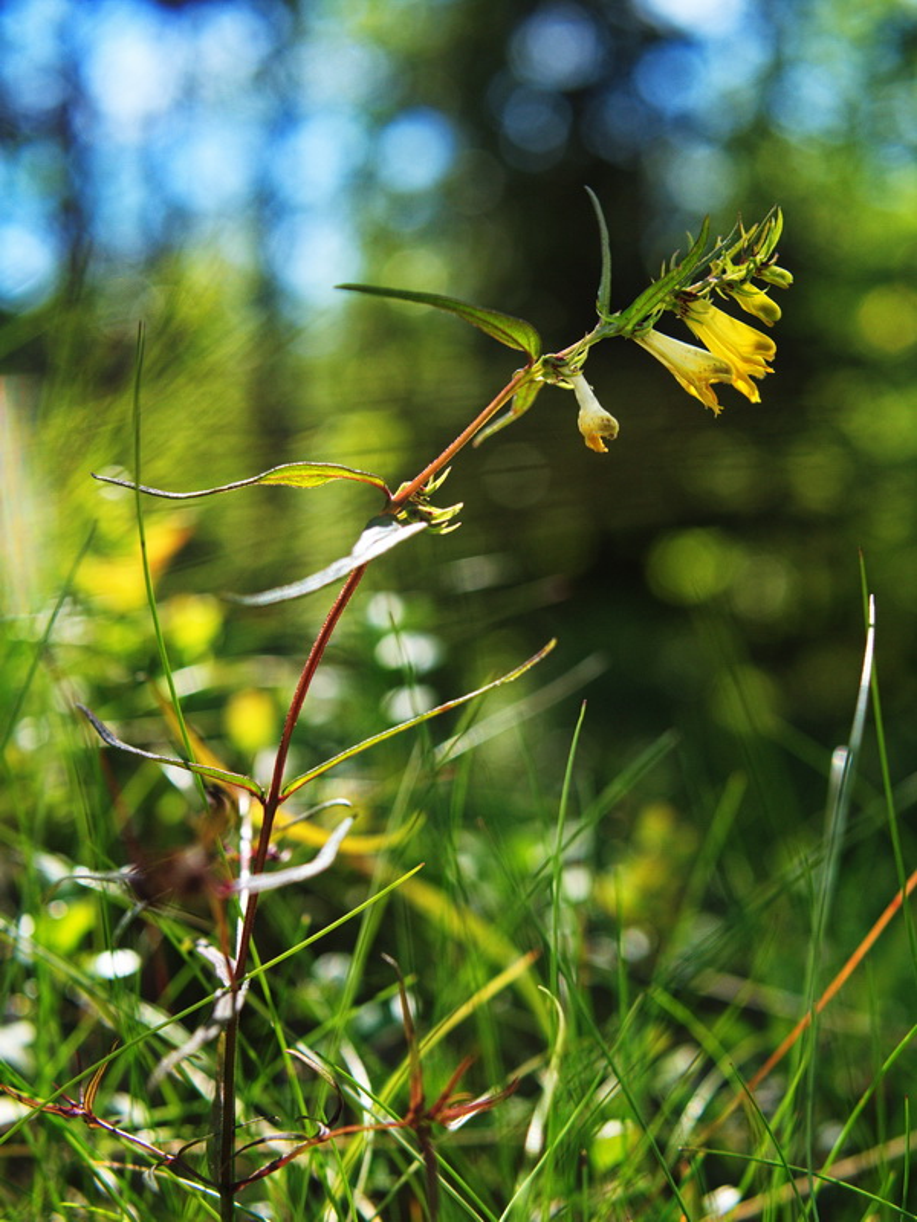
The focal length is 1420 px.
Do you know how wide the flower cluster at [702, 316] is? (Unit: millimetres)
22
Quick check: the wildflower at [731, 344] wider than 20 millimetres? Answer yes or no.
no
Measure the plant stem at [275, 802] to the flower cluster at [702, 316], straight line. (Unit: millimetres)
90
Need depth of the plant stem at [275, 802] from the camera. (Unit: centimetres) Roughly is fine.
18
